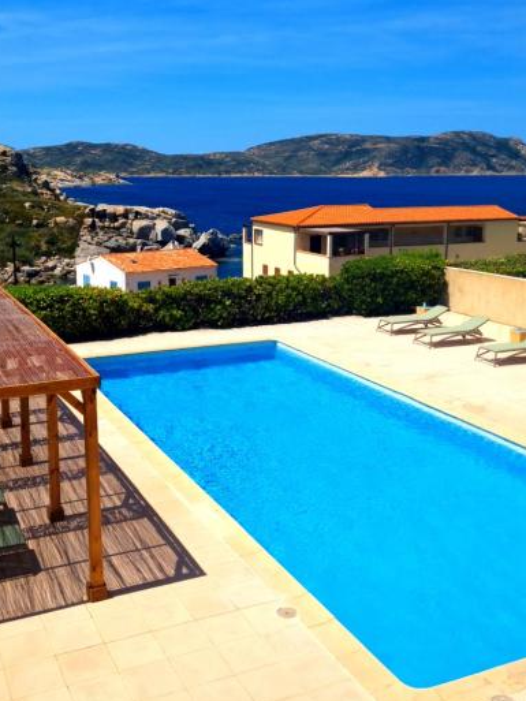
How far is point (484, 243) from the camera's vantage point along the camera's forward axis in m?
34.6

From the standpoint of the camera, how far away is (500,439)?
15006mm

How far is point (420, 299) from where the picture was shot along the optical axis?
86.9 feet

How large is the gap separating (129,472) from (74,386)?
493 centimetres

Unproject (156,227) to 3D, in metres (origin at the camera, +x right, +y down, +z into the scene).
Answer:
(-9.76, -11.26, 69.36)

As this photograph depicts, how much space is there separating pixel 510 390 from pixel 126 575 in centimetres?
1144

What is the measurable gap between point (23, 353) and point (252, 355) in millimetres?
13733

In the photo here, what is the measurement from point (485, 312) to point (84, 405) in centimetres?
1917

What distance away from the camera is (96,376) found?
316 inches

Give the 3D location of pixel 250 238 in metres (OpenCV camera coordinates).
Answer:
(-0.56, -5.13, 34.81)

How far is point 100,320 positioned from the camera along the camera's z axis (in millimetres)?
22502

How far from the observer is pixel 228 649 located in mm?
8086

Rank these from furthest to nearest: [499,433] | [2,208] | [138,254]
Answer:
[2,208]
[138,254]
[499,433]

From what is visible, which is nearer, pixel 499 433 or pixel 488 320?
pixel 499 433

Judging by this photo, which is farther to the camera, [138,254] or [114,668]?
[138,254]

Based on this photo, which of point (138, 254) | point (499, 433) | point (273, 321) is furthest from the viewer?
point (138, 254)

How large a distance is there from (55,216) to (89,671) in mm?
68305

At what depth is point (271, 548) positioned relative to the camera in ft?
37.4

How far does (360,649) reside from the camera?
27.1ft

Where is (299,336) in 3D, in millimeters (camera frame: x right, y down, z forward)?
(1109, -432, 23389)

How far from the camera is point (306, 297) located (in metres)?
25.6

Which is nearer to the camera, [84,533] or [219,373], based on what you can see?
[84,533]

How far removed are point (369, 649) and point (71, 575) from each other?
3.54m
